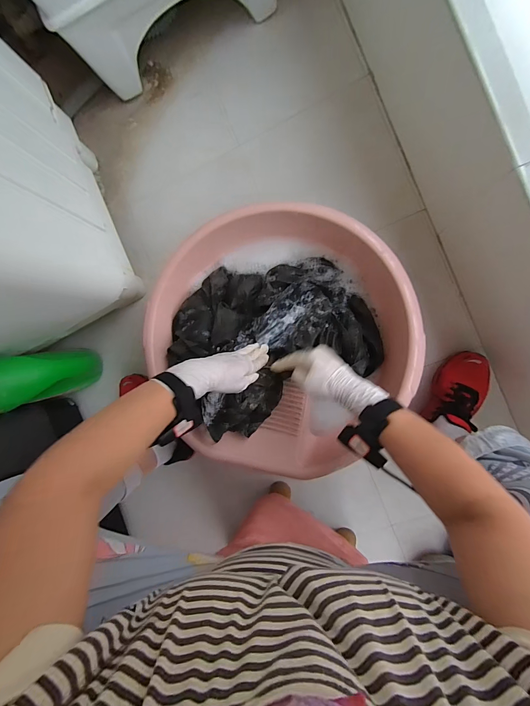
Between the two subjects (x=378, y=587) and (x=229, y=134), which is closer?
(x=378, y=587)

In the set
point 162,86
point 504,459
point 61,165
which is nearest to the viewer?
point 504,459

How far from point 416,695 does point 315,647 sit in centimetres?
5.9

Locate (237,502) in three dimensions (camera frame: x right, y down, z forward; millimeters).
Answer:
(-62, 342, 725)

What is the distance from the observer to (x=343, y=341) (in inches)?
21.72

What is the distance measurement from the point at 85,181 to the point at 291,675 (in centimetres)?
75.0

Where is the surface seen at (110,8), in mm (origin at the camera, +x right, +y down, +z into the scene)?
(-273, -612, 562)

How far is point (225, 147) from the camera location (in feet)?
2.328

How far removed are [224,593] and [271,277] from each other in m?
0.471

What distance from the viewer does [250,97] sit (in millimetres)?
695

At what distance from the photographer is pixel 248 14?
667 mm

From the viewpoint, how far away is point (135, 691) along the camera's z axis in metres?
0.183

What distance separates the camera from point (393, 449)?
1.284ft

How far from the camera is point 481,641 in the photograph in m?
0.209

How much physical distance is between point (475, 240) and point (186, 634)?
70.2cm

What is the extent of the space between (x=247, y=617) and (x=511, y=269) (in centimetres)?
62.2

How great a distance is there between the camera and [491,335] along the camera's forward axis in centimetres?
61.1

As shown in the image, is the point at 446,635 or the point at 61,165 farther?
the point at 61,165

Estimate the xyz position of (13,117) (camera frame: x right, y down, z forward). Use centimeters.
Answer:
(-36.7, -34.3, 46.1)

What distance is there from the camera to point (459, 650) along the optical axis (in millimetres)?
207

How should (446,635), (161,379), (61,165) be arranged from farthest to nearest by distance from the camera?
(61,165), (161,379), (446,635)

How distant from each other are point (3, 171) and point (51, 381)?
1.130 ft
